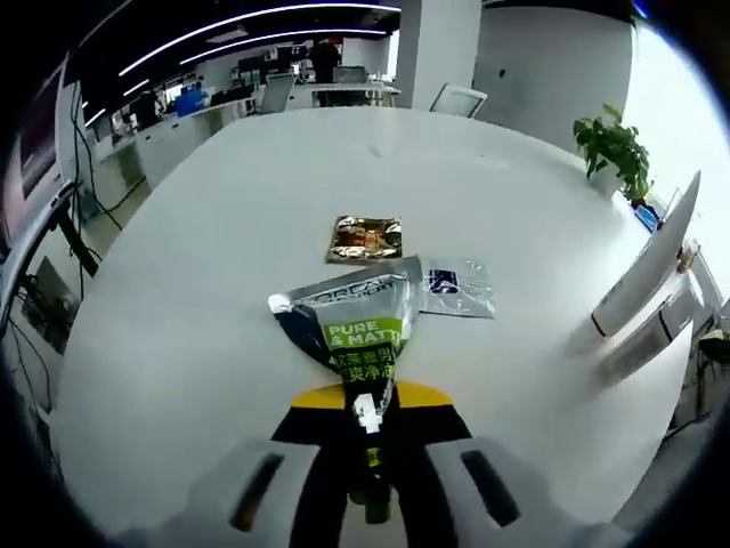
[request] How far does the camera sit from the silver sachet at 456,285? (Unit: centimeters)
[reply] ~18.9 cm
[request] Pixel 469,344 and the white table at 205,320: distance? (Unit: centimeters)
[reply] ~19.7 cm
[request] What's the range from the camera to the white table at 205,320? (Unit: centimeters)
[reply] ~15.3 cm
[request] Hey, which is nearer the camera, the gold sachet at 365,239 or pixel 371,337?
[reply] pixel 371,337
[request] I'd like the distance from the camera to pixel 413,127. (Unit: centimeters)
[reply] ~56.4 cm
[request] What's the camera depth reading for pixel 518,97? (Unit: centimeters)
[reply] ~193.1 cm
